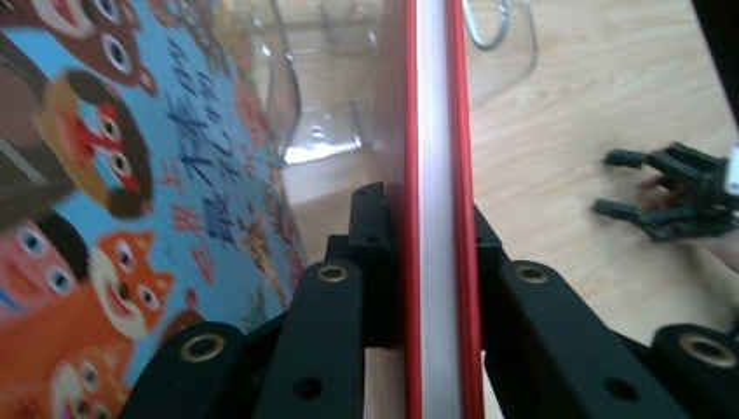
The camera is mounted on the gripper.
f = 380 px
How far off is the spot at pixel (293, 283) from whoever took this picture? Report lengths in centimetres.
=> 26.2 cm
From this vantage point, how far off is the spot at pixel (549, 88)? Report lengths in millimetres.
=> 445 mm
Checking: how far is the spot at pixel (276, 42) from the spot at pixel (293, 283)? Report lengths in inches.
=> 8.7 in
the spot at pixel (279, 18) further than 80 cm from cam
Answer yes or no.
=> no
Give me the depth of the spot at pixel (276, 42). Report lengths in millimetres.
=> 343 mm
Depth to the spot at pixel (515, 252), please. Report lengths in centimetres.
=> 39.5 cm
